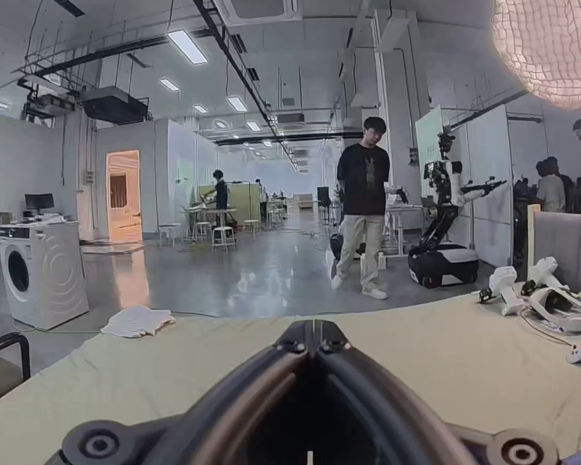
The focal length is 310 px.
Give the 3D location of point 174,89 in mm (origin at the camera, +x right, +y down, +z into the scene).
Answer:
(-3239, -3767, 7360)

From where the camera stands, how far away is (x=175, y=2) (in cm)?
473.8

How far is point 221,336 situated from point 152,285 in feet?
9.698

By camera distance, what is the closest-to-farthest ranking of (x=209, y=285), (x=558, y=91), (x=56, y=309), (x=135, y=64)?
(x=558, y=91) < (x=56, y=309) < (x=209, y=285) < (x=135, y=64)

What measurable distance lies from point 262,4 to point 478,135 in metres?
2.978

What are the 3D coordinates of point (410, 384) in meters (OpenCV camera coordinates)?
(0.301, 0.408, 0.708)

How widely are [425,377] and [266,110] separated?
307.90 inches

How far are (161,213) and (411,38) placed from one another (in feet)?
23.347

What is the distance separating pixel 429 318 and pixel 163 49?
26.012ft

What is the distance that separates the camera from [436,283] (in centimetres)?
273.9

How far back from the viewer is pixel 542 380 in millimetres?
551

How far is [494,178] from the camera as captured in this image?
8.651ft

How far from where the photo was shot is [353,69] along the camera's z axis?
6.879 m

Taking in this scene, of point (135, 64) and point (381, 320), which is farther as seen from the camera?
point (135, 64)

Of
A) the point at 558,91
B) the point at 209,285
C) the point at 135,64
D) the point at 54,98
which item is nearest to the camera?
the point at 558,91

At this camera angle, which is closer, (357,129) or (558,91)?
(558,91)

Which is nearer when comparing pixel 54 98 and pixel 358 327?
pixel 358 327

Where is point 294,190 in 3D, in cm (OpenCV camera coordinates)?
(10.5, -106.1, 769.0)

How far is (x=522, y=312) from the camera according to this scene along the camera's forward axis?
3.092 ft

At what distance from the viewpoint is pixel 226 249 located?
5936 millimetres

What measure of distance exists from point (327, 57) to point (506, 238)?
6.835 m

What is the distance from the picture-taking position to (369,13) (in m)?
5.630

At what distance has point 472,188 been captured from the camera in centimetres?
261.0
